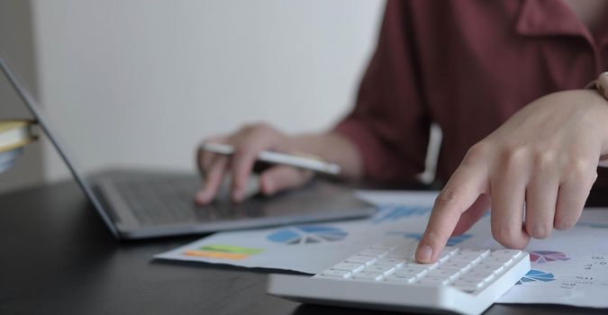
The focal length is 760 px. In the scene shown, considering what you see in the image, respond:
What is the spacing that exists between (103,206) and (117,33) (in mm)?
1861

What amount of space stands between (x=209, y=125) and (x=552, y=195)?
238cm

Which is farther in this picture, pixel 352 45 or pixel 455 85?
pixel 352 45

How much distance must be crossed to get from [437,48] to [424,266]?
28.5 inches

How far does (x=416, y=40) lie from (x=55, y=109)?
176 cm

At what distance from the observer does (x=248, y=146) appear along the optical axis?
3.16 feet

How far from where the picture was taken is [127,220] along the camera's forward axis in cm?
79

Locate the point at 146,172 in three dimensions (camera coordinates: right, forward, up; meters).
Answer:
(-0.27, 1.31, -0.03)

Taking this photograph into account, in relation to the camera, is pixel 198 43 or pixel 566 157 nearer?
pixel 566 157

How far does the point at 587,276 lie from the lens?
554 millimetres

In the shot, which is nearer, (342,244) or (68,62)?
(342,244)

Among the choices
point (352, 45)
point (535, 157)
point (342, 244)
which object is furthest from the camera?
point (352, 45)

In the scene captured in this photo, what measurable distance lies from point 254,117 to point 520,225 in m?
2.37

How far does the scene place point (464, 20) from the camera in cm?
110

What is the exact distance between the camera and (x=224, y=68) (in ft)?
9.29

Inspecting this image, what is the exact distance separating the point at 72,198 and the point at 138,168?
0.35m

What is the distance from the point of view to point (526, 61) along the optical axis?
3.42 feet

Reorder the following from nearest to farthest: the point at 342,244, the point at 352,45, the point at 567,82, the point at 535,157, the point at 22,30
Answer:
the point at 535,157, the point at 342,244, the point at 567,82, the point at 22,30, the point at 352,45

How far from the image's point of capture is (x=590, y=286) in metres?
0.53

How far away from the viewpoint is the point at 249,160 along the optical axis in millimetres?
949

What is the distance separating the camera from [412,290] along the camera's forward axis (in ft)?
1.49

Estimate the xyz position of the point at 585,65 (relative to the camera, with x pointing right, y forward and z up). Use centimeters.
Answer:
(36, 99, 12)

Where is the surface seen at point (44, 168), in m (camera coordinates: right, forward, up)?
(-0.87, 2.56, -0.04)
